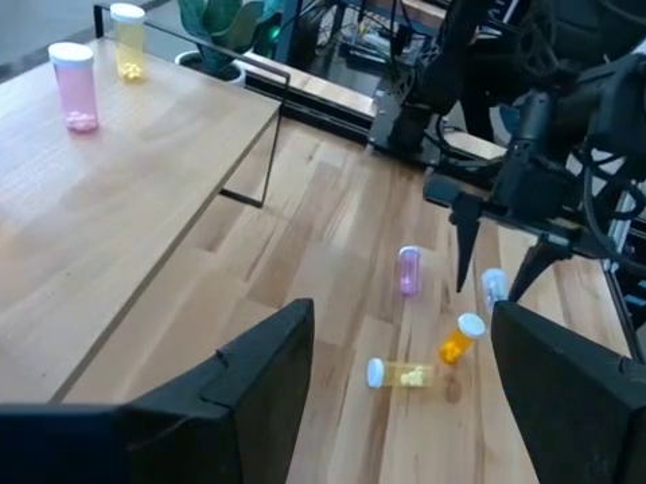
What movement along the gripper's own three axes takes its tips to the pink bottle @ (70, 55)?
a. right by 0.223 meters, up by 0.078 meters, forward by 0.234 meters b. left by 0.223 meters, up by 0.078 meters, forward by 0.234 meters c. left by 0.223 meters, down by 0.078 meters, forward by 0.234 meters d. right by 0.223 meters, down by 0.078 meters, forward by 0.234 meters
b. left by 0.223 meters, up by 0.078 meters, forward by 0.234 meters
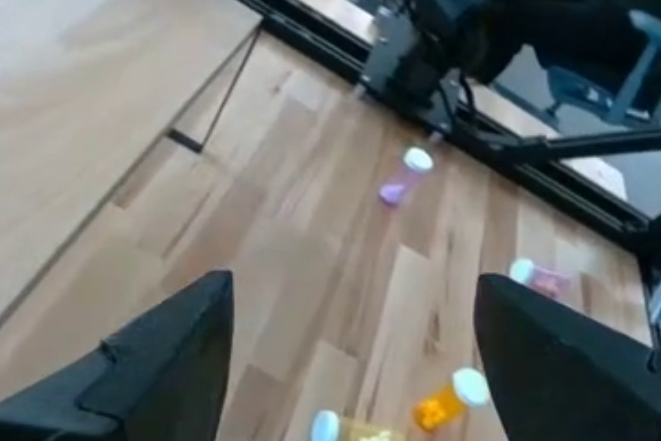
What movement along the gripper's own three axes takes its tips to the white cap @ (464, 379)?
a. right by 0.098 meters, up by 0.210 meters, forward by 0.256 meters b. right by 0.098 meters, down by 0.210 meters, forward by 0.256 meters c. left by 0.098 meters, down by 0.210 meters, forward by 0.256 meters d. left by 0.098 meters, up by 0.210 meters, forward by 0.256 meters
b. right by 0.098 meters, down by 0.210 meters, forward by 0.256 meters
